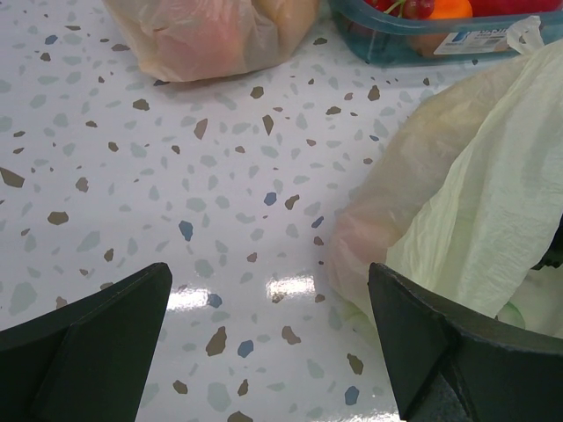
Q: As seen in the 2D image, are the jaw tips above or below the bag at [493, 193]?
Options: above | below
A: below
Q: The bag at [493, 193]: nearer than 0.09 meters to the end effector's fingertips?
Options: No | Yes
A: No
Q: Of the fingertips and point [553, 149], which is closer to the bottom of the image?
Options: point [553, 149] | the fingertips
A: the fingertips
